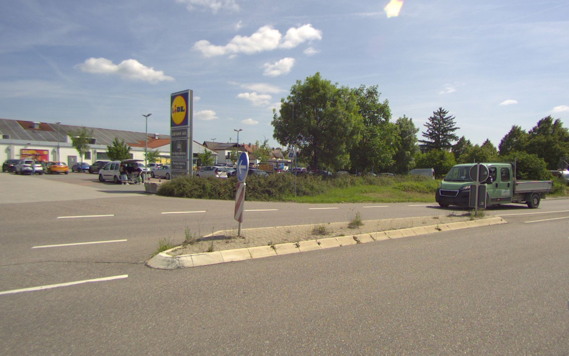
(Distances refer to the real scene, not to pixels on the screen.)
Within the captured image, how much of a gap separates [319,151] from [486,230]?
14.6 metres

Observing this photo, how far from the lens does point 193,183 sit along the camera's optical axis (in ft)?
54.1

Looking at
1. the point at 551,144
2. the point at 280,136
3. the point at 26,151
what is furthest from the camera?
the point at 26,151

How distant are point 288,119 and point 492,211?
13.3 meters

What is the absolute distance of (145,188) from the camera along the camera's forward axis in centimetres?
1766

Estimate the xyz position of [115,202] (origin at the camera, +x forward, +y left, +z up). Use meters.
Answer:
(12.52, 6.87, -0.94)

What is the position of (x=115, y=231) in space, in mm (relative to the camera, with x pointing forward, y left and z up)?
(7148, 3920, -1189)

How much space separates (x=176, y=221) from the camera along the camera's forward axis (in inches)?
342

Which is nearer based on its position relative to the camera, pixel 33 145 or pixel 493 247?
pixel 493 247

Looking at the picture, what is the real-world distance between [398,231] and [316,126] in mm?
14709

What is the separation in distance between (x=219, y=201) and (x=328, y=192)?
7.61 meters

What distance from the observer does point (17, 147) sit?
45.8 meters

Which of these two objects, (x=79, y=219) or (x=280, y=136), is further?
(x=280, y=136)

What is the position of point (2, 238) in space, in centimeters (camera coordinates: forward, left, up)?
(625, 571, -119)

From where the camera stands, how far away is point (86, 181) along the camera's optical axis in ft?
75.3

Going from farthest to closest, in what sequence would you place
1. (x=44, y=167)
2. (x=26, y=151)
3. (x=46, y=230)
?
(x=26, y=151), (x=44, y=167), (x=46, y=230)

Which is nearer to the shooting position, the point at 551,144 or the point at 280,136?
the point at 280,136

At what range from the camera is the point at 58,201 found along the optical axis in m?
12.1

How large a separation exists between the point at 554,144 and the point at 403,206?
4368 cm

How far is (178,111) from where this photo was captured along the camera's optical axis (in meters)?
18.7

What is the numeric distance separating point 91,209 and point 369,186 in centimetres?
1703

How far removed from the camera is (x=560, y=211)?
1303 centimetres

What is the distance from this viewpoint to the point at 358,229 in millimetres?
7106
